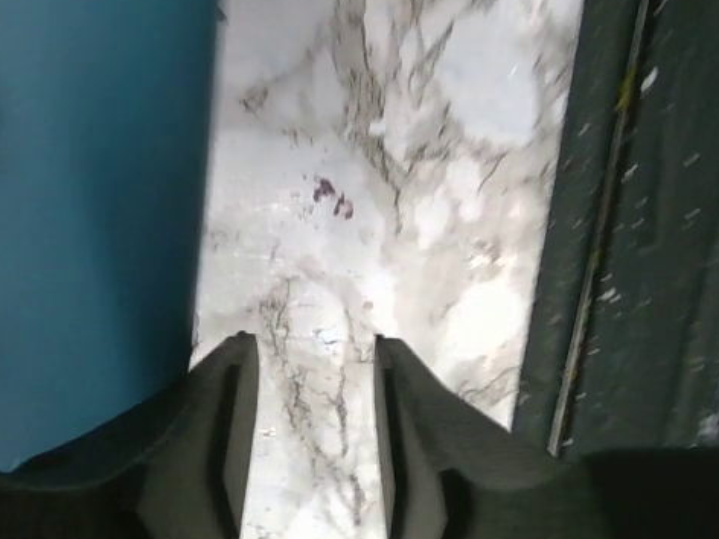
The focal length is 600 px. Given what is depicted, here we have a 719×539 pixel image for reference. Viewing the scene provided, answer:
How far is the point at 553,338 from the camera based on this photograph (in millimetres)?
267

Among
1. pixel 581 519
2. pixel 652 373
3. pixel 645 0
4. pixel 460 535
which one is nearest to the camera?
pixel 581 519

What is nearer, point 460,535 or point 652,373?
point 460,535

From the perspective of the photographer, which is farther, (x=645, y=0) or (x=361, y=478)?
(x=361, y=478)

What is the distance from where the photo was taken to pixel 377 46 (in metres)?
0.232

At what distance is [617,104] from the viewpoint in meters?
0.237

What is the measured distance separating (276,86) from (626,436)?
0.221 metres

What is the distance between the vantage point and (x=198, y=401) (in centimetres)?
10.6

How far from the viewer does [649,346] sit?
0.265m

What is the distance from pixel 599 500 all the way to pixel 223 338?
243 millimetres

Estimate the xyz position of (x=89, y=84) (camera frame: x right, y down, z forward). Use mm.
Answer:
(-34, -23, 74)

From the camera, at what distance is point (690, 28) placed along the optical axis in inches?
8.99

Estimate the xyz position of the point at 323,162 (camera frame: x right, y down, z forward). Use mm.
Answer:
(-15, -44, 246)

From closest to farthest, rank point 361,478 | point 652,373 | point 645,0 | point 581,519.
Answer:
1. point 581,519
2. point 645,0
3. point 652,373
4. point 361,478

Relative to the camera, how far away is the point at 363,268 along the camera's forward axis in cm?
25.8

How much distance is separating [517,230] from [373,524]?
0.530ft

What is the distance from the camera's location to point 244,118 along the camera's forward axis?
0.792 feet

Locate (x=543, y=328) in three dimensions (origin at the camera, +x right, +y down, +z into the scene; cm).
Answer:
(8.1, 2.6, 26.5)

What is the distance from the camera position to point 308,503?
294mm

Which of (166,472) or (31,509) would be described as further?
(166,472)

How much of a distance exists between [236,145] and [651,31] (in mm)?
167

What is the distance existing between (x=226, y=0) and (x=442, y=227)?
4.88 inches

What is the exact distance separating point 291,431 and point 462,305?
0.101 m
